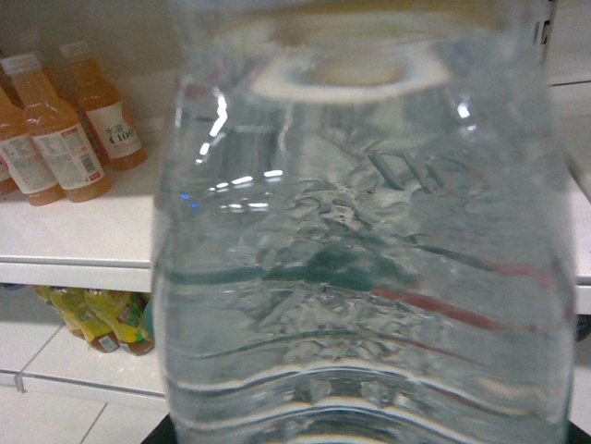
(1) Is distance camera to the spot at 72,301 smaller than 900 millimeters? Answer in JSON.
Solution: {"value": true}
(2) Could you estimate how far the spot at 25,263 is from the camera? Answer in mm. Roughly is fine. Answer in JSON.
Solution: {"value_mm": 444}
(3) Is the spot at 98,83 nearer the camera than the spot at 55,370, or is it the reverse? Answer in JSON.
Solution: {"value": "spot at 98,83"}
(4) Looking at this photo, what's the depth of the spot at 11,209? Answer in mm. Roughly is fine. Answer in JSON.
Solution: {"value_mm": 572}
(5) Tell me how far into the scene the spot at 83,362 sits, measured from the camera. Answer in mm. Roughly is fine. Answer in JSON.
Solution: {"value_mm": 700}
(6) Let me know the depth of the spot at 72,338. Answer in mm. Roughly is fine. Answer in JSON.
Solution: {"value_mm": 759}
